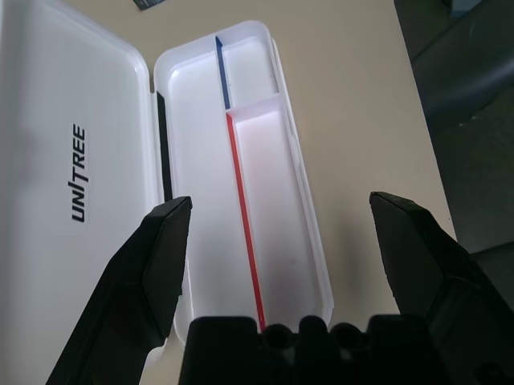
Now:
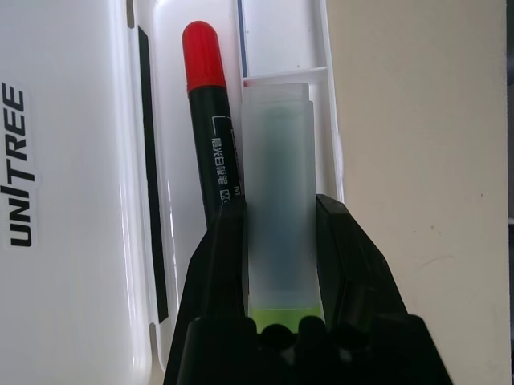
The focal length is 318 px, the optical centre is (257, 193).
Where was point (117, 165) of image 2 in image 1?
[143, 179]
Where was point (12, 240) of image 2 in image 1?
[73, 215]
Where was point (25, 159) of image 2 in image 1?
[83, 168]
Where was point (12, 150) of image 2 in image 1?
[76, 161]
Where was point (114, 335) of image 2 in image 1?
hidden
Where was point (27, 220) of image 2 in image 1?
[82, 205]
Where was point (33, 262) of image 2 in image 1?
[85, 232]
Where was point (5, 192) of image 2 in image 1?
[70, 185]
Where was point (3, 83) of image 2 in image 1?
[74, 124]
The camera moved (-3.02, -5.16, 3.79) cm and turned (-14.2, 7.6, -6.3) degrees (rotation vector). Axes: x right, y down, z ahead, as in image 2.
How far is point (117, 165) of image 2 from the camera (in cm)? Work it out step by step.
Same point in image 1: (143, 179)
Lens distortion: small
Without the rotation = (143, 179) rotated by (14.2, -7.6, 6.3) degrees = (93, 77)
Disparity in y = 77 - 165 = -88 px
Pixels from centre = 77 - 193 = -116 px
Depth = (focal length · move down - pixels from centre · move ahead) / disparity = (318 · (-5.16) - (-116) · 3.79) / (-88) = (-1640.88 - (-439.64)) / (-88) = -1201.24 / (-88) = 13.7 cm
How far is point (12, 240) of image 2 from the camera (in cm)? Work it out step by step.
Same point in image 1: (73, 215)
Lens distortion: small
Without the rotation = (73, 215) rotated by (14.2, -7.6, 6.3) degrees = (9, 108)
Disparity in y = 108 - 240 = -132 px
Pixels from centre = 108 - 193 = -85 px
Depth = (focal length · move down - pixels from centre · move ahead) / disparity = (318 · (-5.16) - (-85) · 3.79) / (-132) = (-1640.88 - (-322.15)) / (-132) = -1318.73 / (-132) = 10.0 cm
